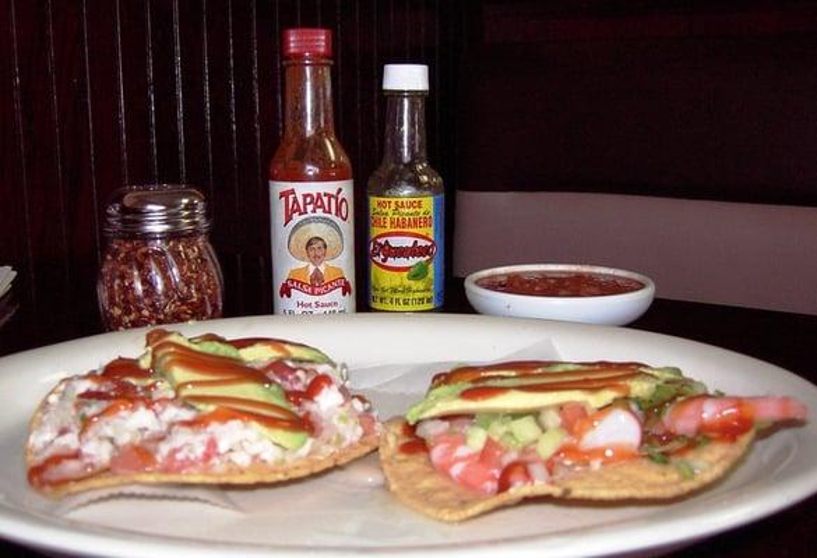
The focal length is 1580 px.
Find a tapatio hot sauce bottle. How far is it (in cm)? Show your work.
Pixel: (312, 187)
Edges: (306, 28), (314, 313)
Size in the image = √((314 - 306)² + (313 - 28)²) = 285 px
Physical size ≈ 15.0 cm
Depth = focal length · physical size / size in the image = 1580 · 15.0 / 285 = 83.2 cm
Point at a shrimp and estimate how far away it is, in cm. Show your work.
Pixel: (729, 415)
Edges: (662, 419), (807, 409)
Size in the image = √((807 - 662)² + (419 - 409)²) = 145 px
Physical size ≈ 5.9 cm
Depth = focal length · physical size / size in the image = 1580 · 5.9 / 145 = 64.3 cm
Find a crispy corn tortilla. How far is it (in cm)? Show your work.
Pixel: (573, 486)
Edges: (388, 483), (743, 455)
Size in the image = √((743 - 388)² + (483 - 455)²) = 356 px
Physical size ≈ 13.9 cm
Depth = focal length · physical size / size in the image = 1580 · 13.9 / 356 = 61.7 cm
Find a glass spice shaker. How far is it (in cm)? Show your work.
Pixel: (158, 258)
Edges: (155, 324), (159, 184)
Size in the image = √((159 - 155)² + (324 - 184)²) = 140 px
Physical size ≈ 7.4 cm
Depth = focal length · physical size / size in the image = 1580 · 7.4 / 140 = 83.5 cm
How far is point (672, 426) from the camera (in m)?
0.652
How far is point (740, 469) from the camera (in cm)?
63.3
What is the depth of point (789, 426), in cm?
64.7
